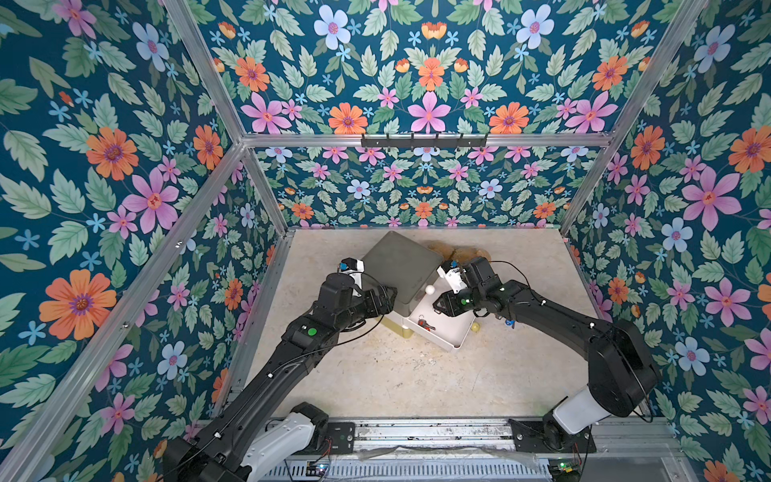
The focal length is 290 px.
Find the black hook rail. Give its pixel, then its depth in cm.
(388, 141), 94.0 cm
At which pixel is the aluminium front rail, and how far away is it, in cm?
(396, 448), 74.0 cm
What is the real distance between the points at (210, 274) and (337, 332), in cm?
53.1
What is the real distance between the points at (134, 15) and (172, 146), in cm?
25.4
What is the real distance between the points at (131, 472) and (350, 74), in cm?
104.5
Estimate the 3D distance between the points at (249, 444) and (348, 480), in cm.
37.7
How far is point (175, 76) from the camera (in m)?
0.712
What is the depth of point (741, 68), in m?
0.602
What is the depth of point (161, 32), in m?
0.674
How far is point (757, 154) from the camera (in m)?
0.575
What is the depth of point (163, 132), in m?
0.685
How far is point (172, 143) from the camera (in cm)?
70.7
